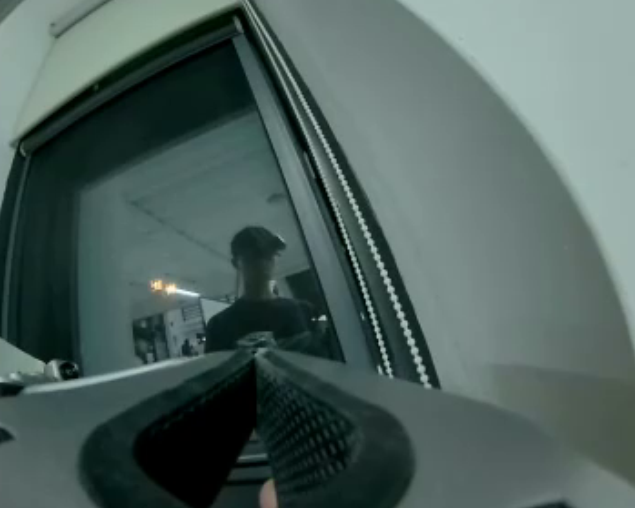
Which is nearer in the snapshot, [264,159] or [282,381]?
[282,381]

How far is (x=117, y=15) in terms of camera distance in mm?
510

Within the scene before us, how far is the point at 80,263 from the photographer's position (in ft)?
1.303

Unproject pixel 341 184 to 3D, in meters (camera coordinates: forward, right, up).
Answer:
(0.323, 0.030, 0.081)

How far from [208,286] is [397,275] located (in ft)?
0.845

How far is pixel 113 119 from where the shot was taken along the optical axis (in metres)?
0.471

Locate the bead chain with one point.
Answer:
(366, 232)

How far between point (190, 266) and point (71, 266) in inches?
10.64

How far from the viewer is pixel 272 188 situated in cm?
40.2

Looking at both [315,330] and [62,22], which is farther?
[62,22]

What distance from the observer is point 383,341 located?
0.293 meters

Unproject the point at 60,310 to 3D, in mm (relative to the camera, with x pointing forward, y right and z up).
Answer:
(379, -470, -129)

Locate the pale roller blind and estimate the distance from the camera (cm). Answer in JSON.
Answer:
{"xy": [146, 15], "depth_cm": 47.9}

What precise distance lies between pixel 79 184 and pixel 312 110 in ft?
1.704

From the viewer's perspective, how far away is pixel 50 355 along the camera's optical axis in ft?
1.189

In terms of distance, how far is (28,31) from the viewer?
43.2 cm

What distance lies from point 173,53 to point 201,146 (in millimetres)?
291

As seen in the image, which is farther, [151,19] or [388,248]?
[151,19]

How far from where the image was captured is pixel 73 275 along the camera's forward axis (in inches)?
15.43
